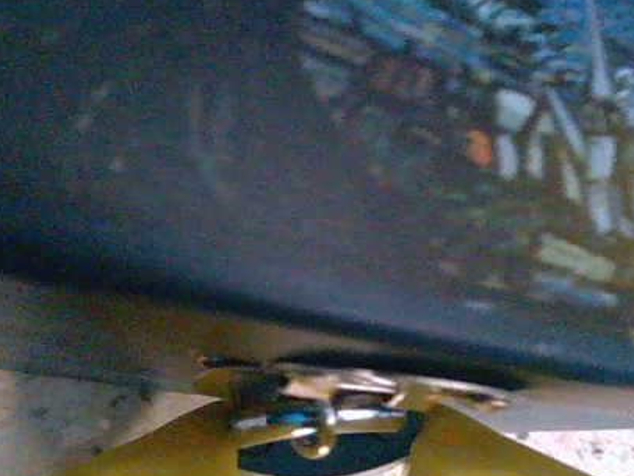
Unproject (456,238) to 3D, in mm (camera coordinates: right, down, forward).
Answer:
(11, 0, 47)

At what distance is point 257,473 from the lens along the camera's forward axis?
0.071 m

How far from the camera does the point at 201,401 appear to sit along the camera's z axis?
103 mm

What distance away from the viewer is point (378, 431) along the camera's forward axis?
8.0cm

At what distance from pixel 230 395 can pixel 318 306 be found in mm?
44

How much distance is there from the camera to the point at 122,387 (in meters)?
0.098

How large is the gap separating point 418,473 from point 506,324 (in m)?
0.032

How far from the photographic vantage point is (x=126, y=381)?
0.093 m

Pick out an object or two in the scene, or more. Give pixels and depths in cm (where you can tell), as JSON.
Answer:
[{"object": "box", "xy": [442, 157]}, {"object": "padlock", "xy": [304, 417], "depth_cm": 7.2}]

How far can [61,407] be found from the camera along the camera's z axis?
0.306ft

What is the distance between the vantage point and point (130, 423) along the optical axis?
3.84 inches

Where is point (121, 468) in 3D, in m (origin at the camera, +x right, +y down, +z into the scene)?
(-0.022, 0.026, 0.070)

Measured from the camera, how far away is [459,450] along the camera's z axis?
0.076 m
